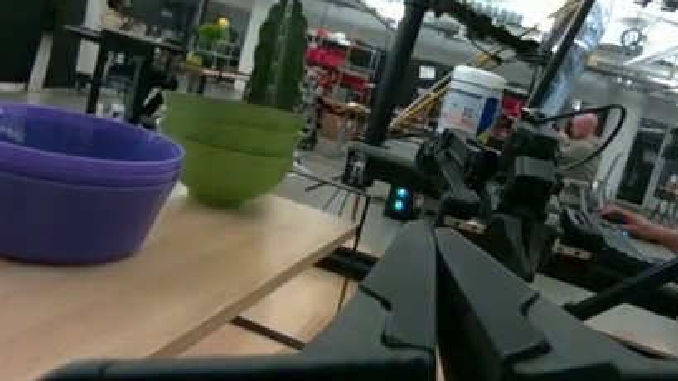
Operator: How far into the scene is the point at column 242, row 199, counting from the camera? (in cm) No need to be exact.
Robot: 48
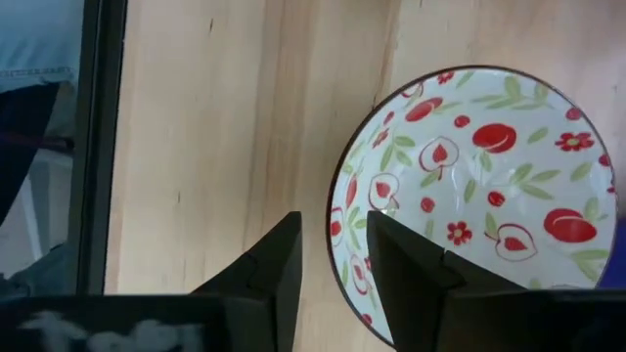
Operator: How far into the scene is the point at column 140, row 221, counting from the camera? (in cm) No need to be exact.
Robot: 17
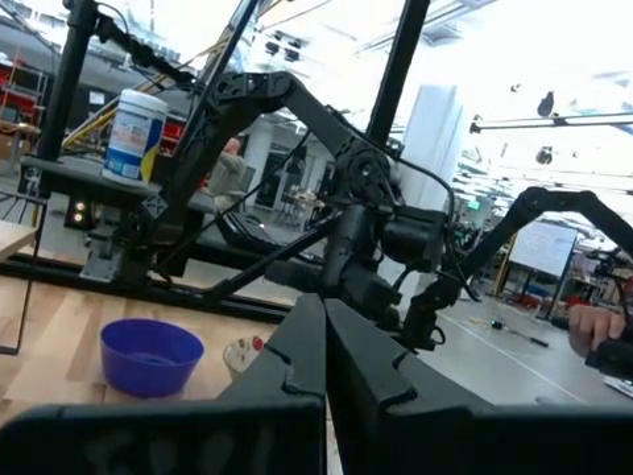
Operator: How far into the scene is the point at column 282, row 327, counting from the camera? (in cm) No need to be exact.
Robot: 8
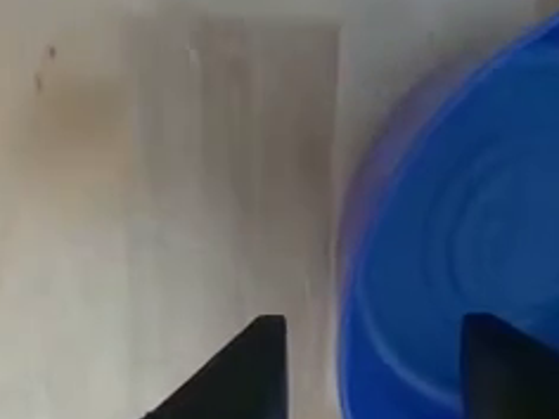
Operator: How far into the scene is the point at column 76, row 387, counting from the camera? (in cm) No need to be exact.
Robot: 16
